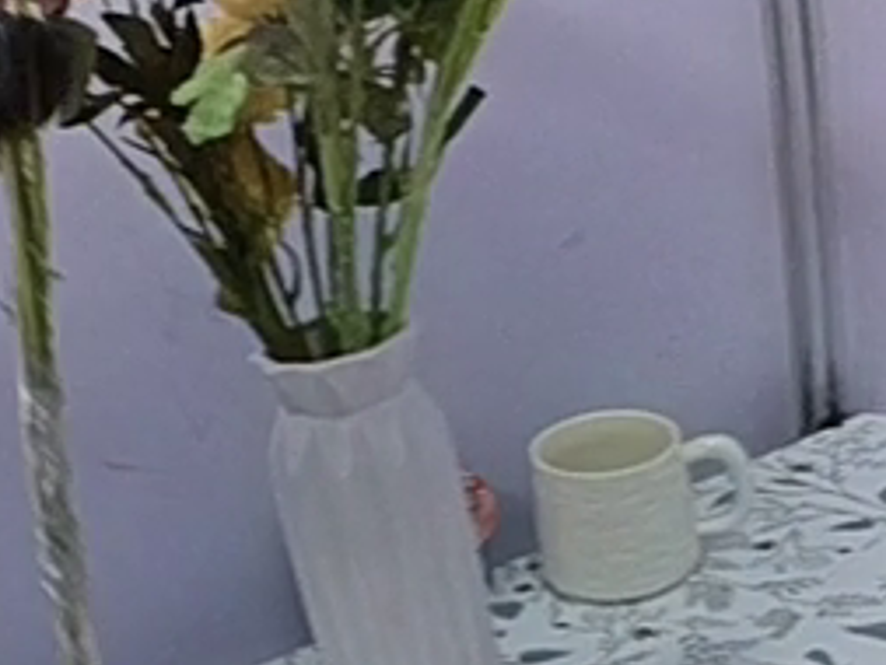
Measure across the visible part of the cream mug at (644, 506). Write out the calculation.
Physical size ≈ 11.3 cm
Opposite edges: (634, 411), (653, 592)
Apparent size = √((653 − 634)² + (592 − 411)²) = 182 px
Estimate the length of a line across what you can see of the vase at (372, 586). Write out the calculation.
Physical size ≈ 7.7 cm
Opposite edges: (302, 603), (476, 562)
Apparent size = √((476 − 302)² + (603 − 562)²) = 179 px
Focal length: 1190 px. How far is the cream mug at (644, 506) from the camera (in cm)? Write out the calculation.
Depth = focal length × physical size ÷ apparent size = 1190 × 11.3 ÷ 182 = 73.9 cm
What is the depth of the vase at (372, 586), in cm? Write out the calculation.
Depth = focal length × physical size ÷ apparent size = 1190 × 7.7 ÷ 179 = 51.2 cm
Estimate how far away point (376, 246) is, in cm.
44.3
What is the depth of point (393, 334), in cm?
46.6
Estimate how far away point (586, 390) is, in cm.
84.0
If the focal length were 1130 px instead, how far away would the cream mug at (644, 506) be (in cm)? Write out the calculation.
Depth = focal length × physical size ÷ apparent size = 1130 × 11.3 ÷ 182 = 70.2 cm
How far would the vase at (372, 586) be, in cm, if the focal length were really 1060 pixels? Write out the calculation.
Depth = focal length × physical size ÷ apparent size = 1060 × 7.7 ÷ 179 = 45.6 cm
